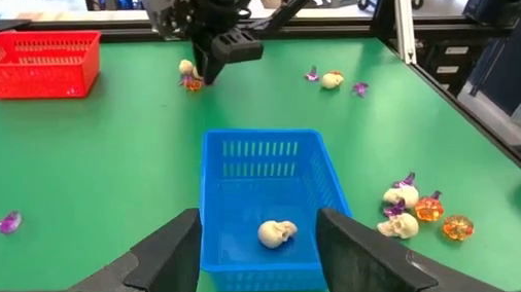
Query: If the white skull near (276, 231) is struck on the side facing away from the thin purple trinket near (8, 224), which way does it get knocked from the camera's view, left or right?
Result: Left.
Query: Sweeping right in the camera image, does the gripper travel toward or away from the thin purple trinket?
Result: Away from.
